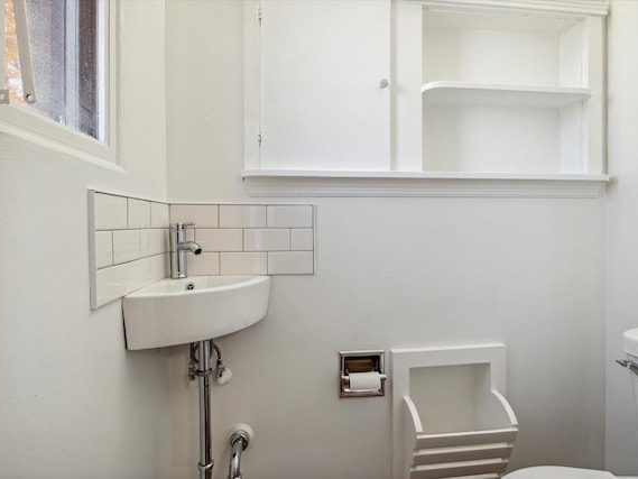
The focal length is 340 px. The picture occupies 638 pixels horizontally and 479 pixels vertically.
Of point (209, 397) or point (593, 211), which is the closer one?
point (209, 397)

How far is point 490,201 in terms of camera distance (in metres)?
1.33

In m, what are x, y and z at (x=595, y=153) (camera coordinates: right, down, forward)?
(1.12, -0.35, 1.34)

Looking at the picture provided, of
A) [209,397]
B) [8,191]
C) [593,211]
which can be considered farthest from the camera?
[593,211]

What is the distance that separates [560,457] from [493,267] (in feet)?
2.71

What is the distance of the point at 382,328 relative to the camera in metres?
1.29

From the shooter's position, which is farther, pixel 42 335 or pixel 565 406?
pixel 565 406

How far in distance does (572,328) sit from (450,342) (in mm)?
527

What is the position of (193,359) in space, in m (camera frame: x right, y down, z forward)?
(-0.43, 0.41, 1.19)

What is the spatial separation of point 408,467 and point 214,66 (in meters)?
1.59

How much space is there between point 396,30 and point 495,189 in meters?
0.71

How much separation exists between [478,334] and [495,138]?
0.82 m

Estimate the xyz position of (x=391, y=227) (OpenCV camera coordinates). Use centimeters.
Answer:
(28, -5, 129)

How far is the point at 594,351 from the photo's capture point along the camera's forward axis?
4.49 ft

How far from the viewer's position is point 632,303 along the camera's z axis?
4.11 ft

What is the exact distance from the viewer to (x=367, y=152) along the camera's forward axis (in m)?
1.28

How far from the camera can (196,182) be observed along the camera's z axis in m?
1.24

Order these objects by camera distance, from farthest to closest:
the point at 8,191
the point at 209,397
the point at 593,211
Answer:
1. the point at 593,211
2. the point at 209,397
3. the point at 8,191

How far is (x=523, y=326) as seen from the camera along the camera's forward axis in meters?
1.34

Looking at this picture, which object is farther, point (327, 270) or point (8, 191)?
point (327, 270)

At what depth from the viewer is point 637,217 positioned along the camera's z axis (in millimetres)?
1229

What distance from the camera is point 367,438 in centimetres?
128

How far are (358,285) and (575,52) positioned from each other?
1327 mm
